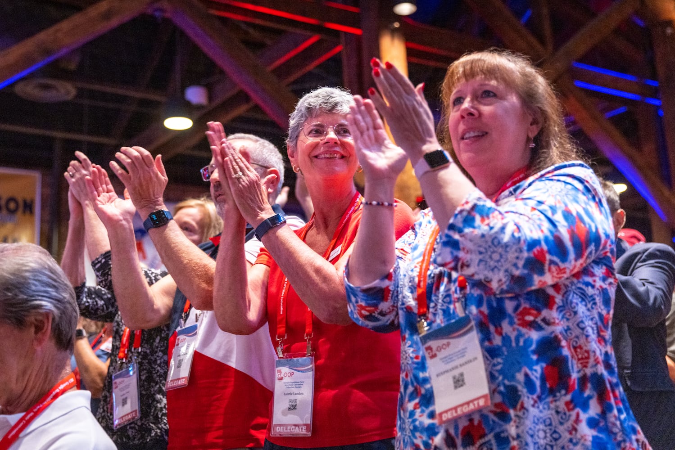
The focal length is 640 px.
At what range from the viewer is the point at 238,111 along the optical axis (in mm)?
6621

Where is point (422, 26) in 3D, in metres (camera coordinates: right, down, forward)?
(0.73, -1.71, 5.51)

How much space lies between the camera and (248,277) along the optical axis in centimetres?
194

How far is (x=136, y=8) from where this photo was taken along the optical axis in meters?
4.54

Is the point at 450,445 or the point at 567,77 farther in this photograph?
the point at 567,77

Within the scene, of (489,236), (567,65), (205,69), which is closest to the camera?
(489,236)

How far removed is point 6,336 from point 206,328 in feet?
2.65

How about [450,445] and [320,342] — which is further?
[320,342]

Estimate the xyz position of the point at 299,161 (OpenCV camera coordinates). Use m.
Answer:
(-0.12, -0.19, 1.95)

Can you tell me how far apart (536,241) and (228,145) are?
3.28 ft

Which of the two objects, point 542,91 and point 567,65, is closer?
point 542,91

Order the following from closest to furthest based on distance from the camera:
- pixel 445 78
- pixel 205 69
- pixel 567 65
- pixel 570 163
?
pixel 570 163 < pixel 445 78 < pixel 567 65 < pixel 205 69

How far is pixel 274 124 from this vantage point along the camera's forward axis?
8773 mm

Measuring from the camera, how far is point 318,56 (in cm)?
598

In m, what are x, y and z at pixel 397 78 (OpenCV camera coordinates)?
(0.11, -0.28, 1.21)

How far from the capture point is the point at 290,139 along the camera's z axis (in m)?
2.03

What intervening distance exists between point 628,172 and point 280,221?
526cm

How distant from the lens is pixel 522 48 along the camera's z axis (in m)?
5.73

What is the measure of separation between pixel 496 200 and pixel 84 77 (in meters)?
6.16

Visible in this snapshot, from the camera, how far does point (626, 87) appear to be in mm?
7020

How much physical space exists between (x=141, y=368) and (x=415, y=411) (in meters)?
1.51

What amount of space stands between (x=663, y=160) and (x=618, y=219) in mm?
5425

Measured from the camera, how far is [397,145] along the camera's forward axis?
1.29m
